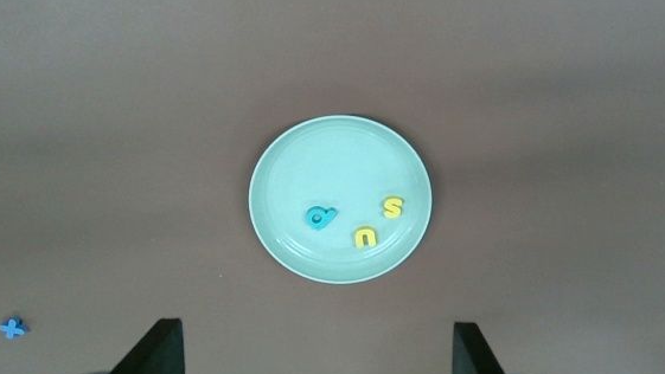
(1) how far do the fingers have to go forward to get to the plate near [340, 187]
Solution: 35.2 cm
